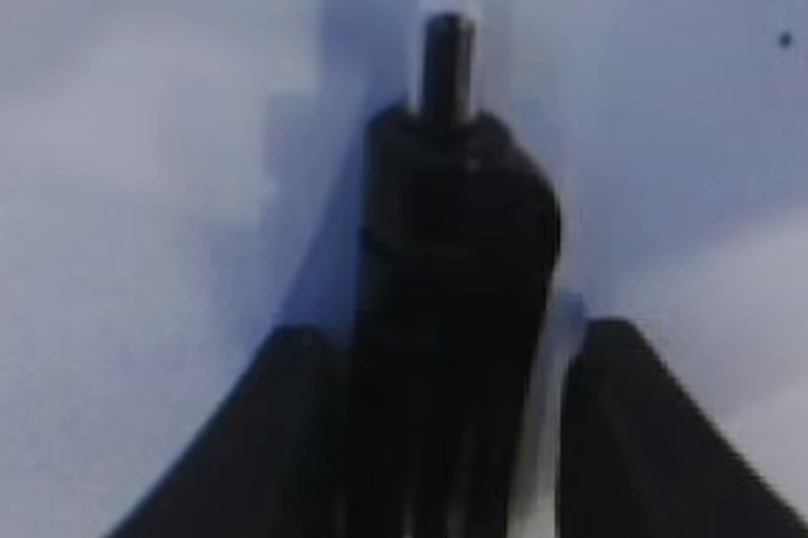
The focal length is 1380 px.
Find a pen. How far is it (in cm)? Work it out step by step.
Location: (457, 207)
Edges: (347, 387), (523, 401)
Size in pixels = sqrt((523 - 347)^2 + (401 - 387)^2) = 177 px
Actual size ≈ 1.4 cm
Depth = focal length * actual size / size in pixels = 1380 * 1.4 / 177 = 10.9 cm
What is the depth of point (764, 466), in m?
0.13
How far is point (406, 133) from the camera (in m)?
0.11
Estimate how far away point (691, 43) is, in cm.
11.0
